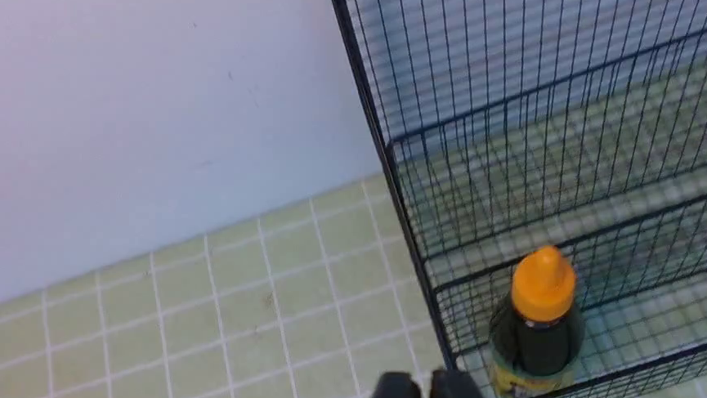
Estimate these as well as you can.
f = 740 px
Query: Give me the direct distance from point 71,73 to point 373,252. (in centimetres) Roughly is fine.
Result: About 27 cm
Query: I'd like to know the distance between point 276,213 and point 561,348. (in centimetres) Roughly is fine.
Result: About 32 cm
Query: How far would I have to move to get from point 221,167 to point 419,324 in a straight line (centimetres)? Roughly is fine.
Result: About 20 cm
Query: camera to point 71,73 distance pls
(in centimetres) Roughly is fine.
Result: About 48 cm
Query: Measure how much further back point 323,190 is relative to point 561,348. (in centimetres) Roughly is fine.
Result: About 25 cm
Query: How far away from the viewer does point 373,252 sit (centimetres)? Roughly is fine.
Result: About 62 cm
